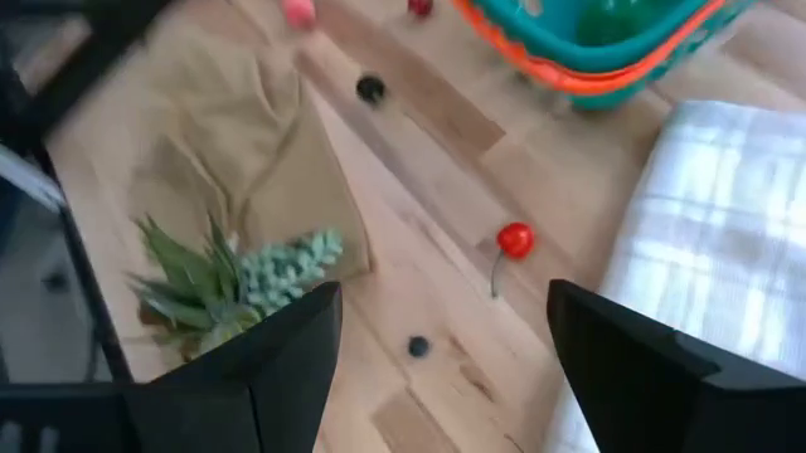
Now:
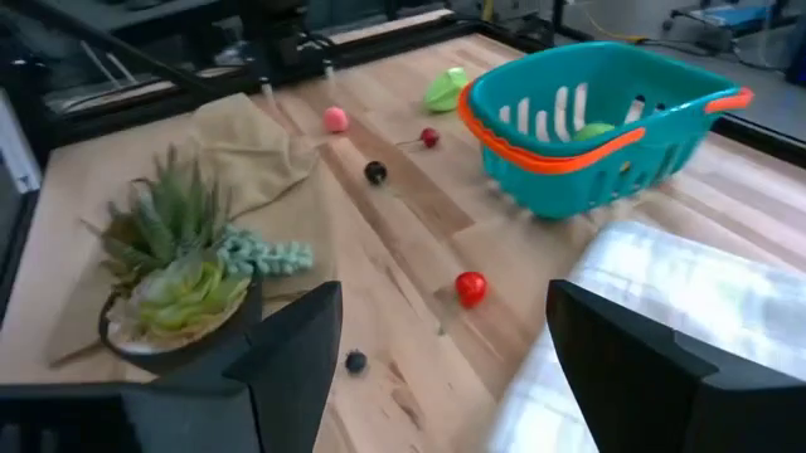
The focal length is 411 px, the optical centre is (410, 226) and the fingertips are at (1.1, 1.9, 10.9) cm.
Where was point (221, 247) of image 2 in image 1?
[248, 293]
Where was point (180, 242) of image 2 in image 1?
[209, 310]
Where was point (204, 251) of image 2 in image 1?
[236, 307]
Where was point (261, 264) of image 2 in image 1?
[293, 291]
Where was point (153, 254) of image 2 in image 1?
[194, 328]
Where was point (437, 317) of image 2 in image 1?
[486, 277]
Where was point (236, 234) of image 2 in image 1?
[256, 266]
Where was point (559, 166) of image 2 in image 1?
[603, 86]
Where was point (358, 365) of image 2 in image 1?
[421, 344]
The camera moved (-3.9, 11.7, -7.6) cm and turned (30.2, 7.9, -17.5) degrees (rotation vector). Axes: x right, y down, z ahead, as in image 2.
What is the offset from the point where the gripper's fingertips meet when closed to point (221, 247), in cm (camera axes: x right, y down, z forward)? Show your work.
Match in image 1: (248, 293)
Lens distortion: small
Corrected for the turn = (248, 293) rotated by (-30.2, -7.9, 17.5) degrees = (71, 488)
Shift in y = 488 - 247 = 241 px
Pixels from centre = 488 - 226 = 262 px
Depth = (focal length · move down - pixels from centre · move ahead) / shift = (411 · 11.7 - 262 · (-7.6)) / 241 = (4808.7 - (-1991.2)) / 241 = 6799.9 / 241 = 28.2 cm
Right of the camera = (x - centre x) · depth / focal length = (221 - 410) · 28.2 / 411 = -13.0 cm
Down from the camera = (y - centre y) · depth / focal length = (247 - 226) · 28.2 / 411 = 1.4 cm
From the fingertips = (right, down, depth) - fingertips = (-13.0, 1.4, 28.2) - (1.1, 1.9, 10.9) = (-14.1, -0.5, 17.3) cm
Between the fingers? no
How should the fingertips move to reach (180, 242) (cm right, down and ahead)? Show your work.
Match in image 1: (209, 310)
Lens distortion: small
Corrected for the turn = (209, 310) rotated by (-30.2, -7.9, 17.5) degrees = (2, 500)
Shift in y = 500 - 242 = 258 px
Pixels from centre = 500 - 226 = 274 px
Depth = (focal length · move down - pixels from centre · move ahead) / shift = (411 · 11.7 - 274 · (-7.6)) / 258 = (4808.7 - (-2082.4)) / 258 = 6891.1 / 258 = 26.7 cm
Right of the camera ≈ -15.1 cm
Down from the camera ≈ 1.0 cm
From the fingertips = (right, down, depth) - fingertips = (-15.1, 1.0, 26.7) - (1.1, 1.9, 10.9) = (-16.2, -0.9, 15.8) cm
Between the fingers? no
